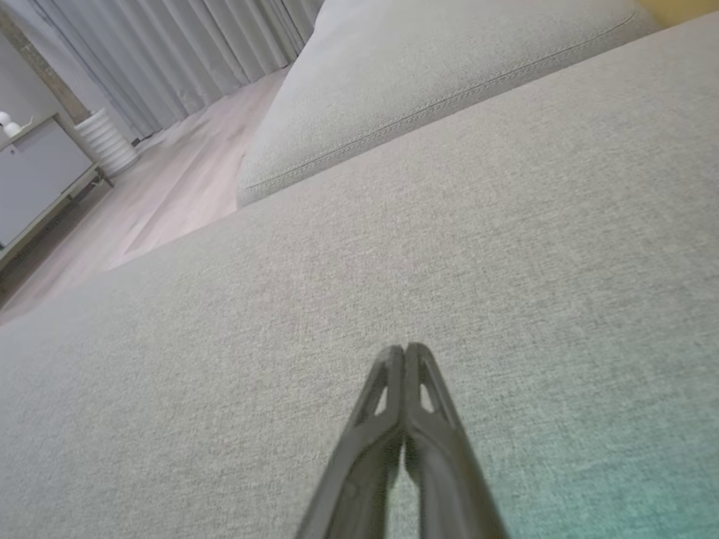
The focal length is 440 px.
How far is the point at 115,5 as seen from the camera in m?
3.311

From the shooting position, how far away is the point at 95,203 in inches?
110.18

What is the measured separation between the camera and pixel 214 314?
0.244 meters

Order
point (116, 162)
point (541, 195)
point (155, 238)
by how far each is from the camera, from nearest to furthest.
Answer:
point (541, 195) < point (155, 238) < point (116, 162)

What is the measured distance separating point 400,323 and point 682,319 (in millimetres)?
96

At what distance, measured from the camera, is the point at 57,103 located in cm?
308.0

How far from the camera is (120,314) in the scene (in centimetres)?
31.2

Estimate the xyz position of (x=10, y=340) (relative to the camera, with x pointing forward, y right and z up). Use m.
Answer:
(0.403, -0.310, -0.063)

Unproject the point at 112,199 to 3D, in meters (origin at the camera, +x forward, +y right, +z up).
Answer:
(2.667, -1.402, 0.388)

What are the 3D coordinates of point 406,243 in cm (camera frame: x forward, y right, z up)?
(21.4, 2.3, 1.3)

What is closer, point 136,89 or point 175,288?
point 175,288

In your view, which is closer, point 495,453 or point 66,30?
point 495,453

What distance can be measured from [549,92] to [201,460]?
0.297m

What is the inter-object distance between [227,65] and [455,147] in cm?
367.6

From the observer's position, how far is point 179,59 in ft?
11.478

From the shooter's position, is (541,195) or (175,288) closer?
(541,195)

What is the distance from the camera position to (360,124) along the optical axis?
536mm

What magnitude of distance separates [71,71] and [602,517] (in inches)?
161.66

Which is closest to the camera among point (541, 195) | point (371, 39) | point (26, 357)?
point (541, 195)

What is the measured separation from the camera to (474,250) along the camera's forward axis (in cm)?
18.6

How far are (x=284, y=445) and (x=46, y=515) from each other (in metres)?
0.123

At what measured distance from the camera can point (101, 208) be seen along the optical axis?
2615 mm

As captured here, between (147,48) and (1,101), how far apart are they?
1.102 metres
